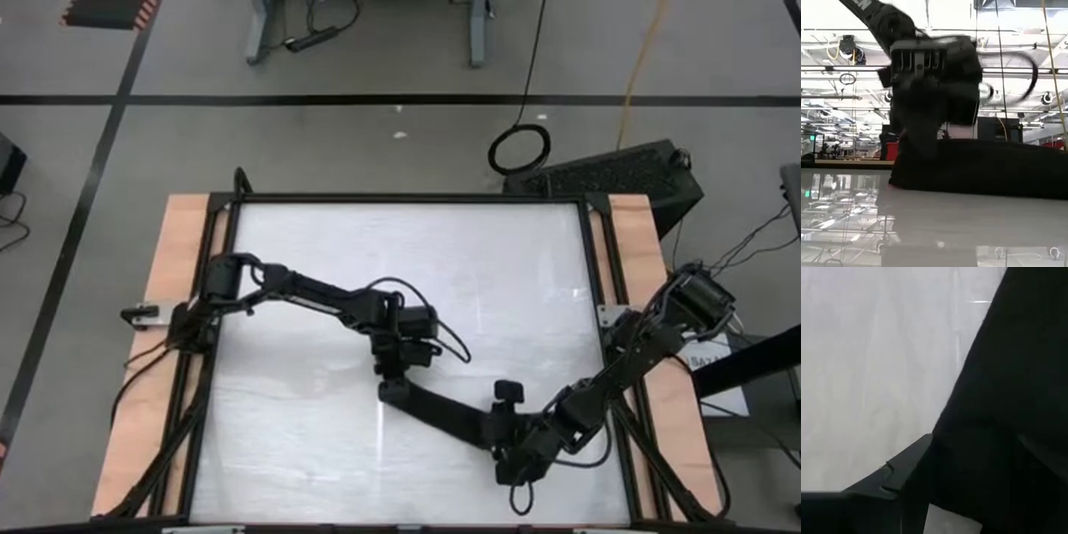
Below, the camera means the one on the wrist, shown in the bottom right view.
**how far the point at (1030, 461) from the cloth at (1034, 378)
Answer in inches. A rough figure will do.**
2

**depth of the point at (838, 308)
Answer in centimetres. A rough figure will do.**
16

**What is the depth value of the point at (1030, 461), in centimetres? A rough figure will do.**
8

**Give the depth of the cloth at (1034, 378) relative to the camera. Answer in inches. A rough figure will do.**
5

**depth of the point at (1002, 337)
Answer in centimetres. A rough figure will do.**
14

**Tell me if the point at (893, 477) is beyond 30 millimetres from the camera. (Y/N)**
Y

